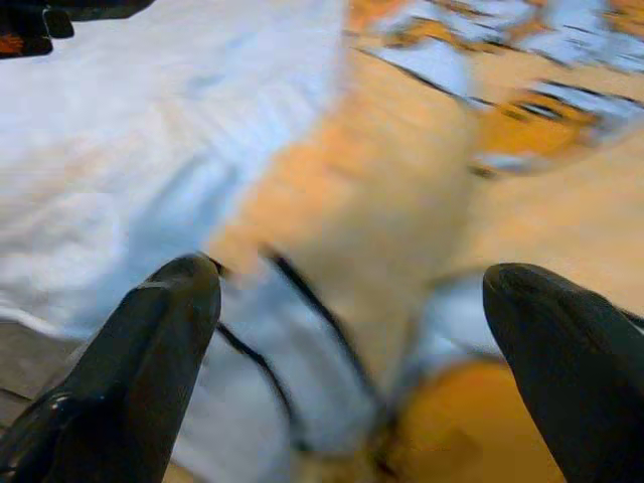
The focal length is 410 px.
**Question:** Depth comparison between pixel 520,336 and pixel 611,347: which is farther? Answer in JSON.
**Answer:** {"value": "pixel 520,336"}

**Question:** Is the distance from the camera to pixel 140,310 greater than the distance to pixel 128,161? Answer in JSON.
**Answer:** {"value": false}

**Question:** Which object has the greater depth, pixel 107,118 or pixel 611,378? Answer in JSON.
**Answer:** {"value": "pixel 107,118"}

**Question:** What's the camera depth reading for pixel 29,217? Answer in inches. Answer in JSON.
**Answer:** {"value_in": 14.4}

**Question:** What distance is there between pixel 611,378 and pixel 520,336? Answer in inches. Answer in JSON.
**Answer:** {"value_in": 1.0}

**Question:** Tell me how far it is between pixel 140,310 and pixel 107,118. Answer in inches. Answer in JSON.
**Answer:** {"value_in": 18.5}

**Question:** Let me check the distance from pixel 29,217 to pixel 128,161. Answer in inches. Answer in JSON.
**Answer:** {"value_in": 3.9}

